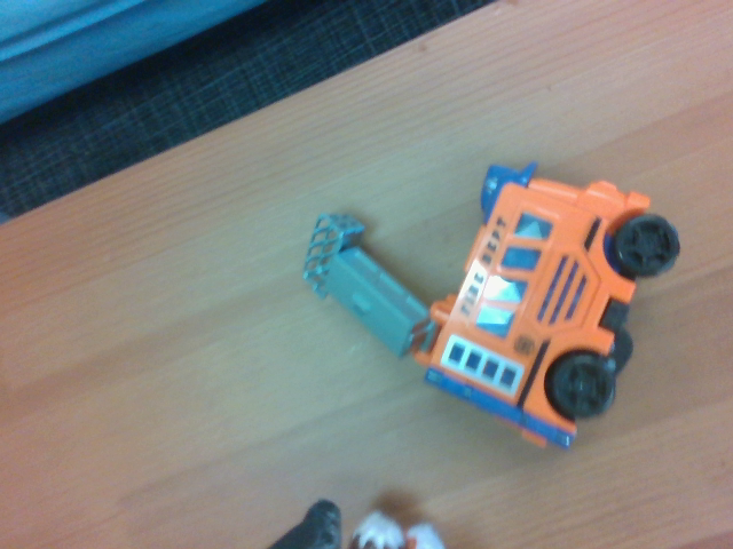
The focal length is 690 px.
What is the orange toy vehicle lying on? The orange toy vehicle is lying on a wooden surface.
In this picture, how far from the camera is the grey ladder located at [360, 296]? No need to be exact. 258 millimeters
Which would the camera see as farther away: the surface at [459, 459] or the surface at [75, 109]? the surface at [75, 109]
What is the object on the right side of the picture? A toy fire truck
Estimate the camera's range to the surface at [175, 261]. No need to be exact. 304 millimeters
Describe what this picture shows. An orange toy fire truck with a grey-green extending arm lies on its side on a light wooden surface, with dark and blue fabric at the top left.
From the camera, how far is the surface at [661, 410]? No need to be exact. 260 millimeters
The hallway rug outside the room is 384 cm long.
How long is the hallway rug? 384 cm
